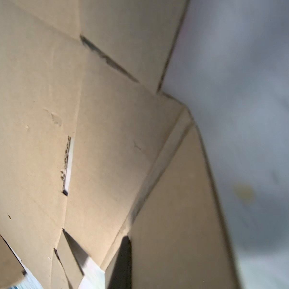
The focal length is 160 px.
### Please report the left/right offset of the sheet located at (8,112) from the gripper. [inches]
left by 3.8 in

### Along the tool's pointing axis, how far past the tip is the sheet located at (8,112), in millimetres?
71 mm

